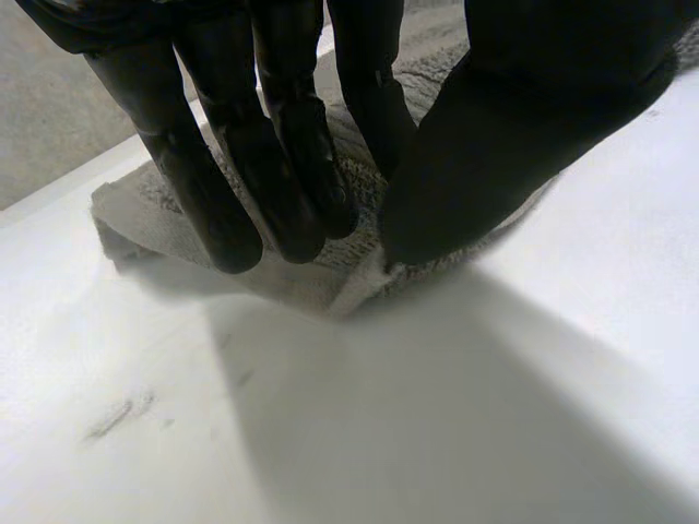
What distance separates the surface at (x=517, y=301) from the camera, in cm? 12.7
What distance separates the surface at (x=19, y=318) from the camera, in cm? 25.4
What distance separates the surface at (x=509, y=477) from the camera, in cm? 9.4
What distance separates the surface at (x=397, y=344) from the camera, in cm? 13.0
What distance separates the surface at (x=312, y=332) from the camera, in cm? 14.5
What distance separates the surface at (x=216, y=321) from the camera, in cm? 16.9
